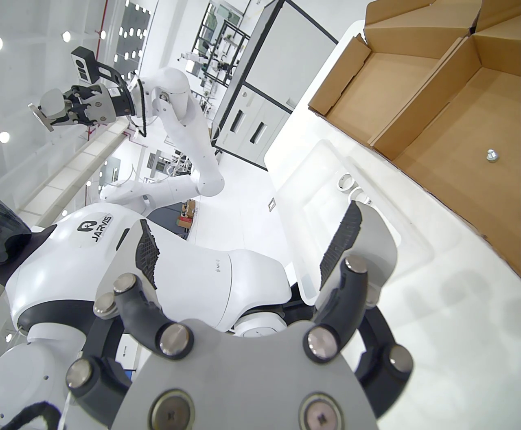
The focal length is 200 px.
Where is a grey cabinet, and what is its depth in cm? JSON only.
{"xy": [253, 118], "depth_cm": 101.7}
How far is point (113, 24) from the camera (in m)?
4.390
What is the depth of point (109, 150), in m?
5.351
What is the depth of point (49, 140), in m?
4.266
